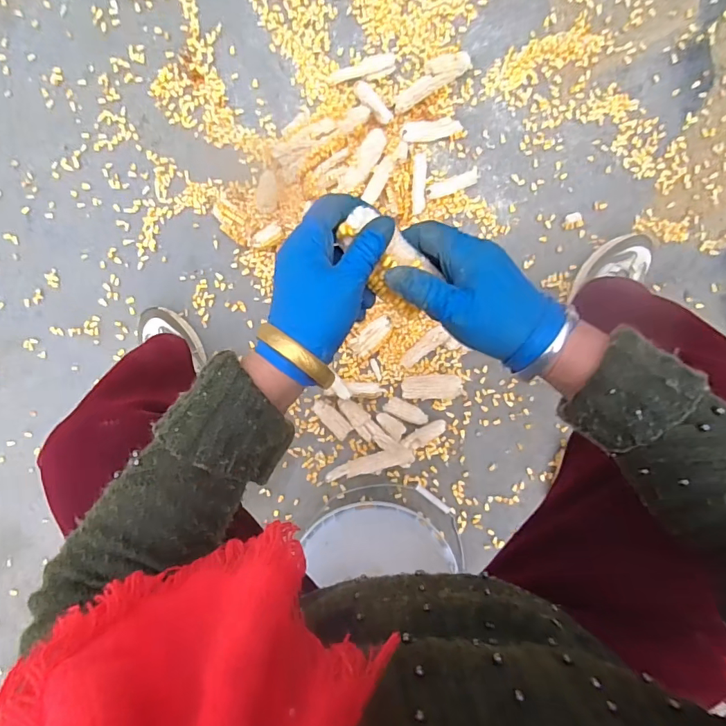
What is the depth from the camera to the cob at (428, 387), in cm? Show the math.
Edge pixels: (400, 388), (463, 386)
Actual size across the line of sight ≈ 10.9 cm
Apparent size = √((463 - 400)² + (388 - 386)²) = 63 px
Focal length ≈ 460 px
Depth = focal length × actual size / apparent size = 460 × 10.9 / 63 = 79.6 cm
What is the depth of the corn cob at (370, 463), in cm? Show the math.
Edge pixels: (326, 474), (414, 453)
Actual size across the line of sight ≈ 16.1 cm
Apparent size = √((414 - 326)² + (474 - 453)²) = 90 px
Depth = focal length × actual size / apparent size = 460 × 16.1 / 90 = 82.3 cm
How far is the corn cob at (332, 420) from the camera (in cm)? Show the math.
Edge pixels: (314, 401), (348, 435)
Actual size across the line of sight ≈ 8.4 cm
Apparent size = √((348 - 314)² + (435 - 401)²) = 48 px
Depth = focal length × actual size / apparent size = 460 × 8.4 / 48 = 80.5 cm
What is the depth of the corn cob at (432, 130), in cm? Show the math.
Edge pixels: (400, 134), (462, 127)
Actual size across the line of sight ≈ 10.3 cm
Apparent size = √((462 - 400)² + (134 - 127)²) = 62 px
Depth = focal length × actual size / apparent size = 460 × 10.3 / 62 = 76.4 cm
